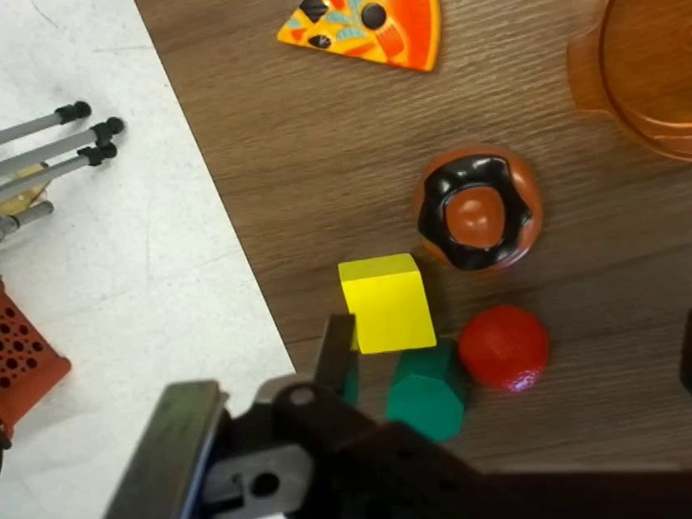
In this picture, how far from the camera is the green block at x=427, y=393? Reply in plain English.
From the viewpoint of this photo, the green block at x=427, y=393 is 28.1 cm away.

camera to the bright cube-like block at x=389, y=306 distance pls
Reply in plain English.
The bright cube-like block at x=389, y=306 is at a depth of 28.4 cm.

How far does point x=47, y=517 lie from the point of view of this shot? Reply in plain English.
Along the camera's viewing axis, point x=47, y=517 is 153.0 cm out.

